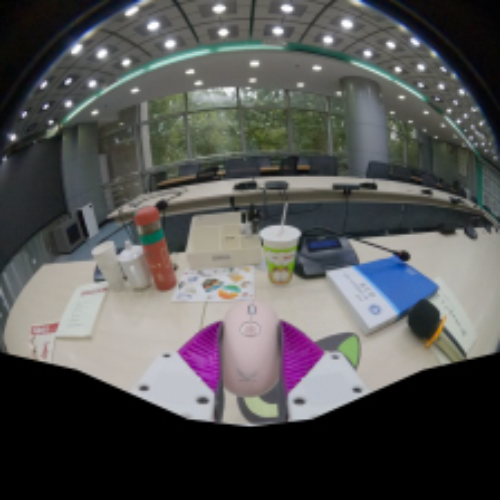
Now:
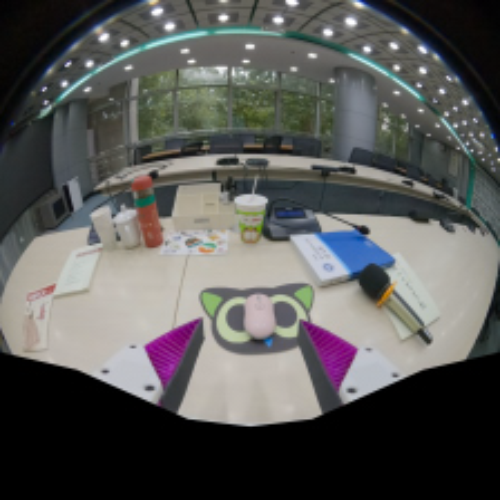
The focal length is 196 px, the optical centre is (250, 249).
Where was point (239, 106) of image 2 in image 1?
[251, 128]
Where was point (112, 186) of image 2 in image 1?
[125, 214]
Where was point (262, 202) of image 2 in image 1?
[293, 235]
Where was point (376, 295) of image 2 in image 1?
[426, 335]
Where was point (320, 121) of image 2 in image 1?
[332, 138]
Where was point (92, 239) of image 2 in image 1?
[99, 276]
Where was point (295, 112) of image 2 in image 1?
[307, 131]
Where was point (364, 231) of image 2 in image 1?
[405, 256]
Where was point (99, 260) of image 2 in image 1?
[104, 301]
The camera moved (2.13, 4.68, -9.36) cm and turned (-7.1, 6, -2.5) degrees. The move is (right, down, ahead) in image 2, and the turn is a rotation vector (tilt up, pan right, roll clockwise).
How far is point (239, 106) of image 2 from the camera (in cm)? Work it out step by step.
Match in image 1: (251, 128)
Lens distortion: too large to triangulate
Depth by eye ≈ 410.4 cm
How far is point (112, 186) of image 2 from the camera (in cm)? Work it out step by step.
Match in image 1: (125, 214)
Lens distortion: too large to triangulate
Depth by eye ≈ 142.3 cm
